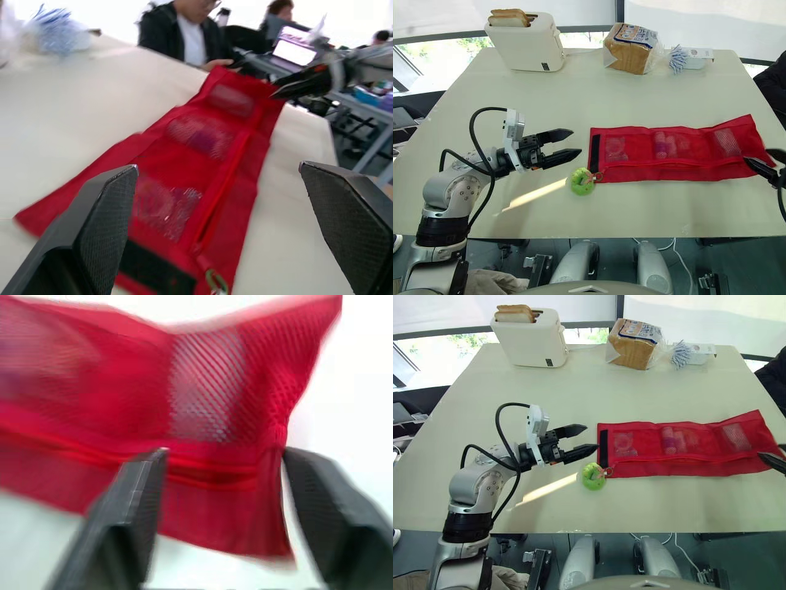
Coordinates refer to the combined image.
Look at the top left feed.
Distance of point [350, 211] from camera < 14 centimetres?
yes
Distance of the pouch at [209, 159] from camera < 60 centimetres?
yes
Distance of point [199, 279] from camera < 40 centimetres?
yes
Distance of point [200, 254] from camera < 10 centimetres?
no
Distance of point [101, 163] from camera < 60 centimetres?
yes
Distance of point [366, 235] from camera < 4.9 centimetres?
no
